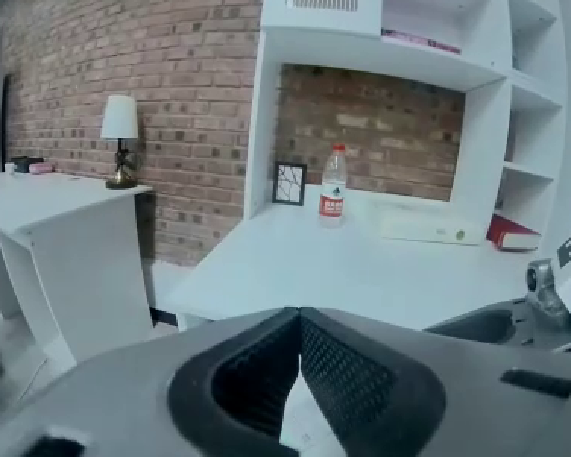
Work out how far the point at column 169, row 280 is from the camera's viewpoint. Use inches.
Approximately 43.7 in.
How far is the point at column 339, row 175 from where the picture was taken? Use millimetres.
Estimated at 566 mm.
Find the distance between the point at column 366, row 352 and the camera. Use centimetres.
Its depth is about 7.0 cm.
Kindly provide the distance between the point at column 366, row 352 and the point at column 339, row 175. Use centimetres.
About 53.8 cm.
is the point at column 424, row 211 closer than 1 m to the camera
yep
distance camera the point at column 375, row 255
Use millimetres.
It's roughly 480 mm from the lens.
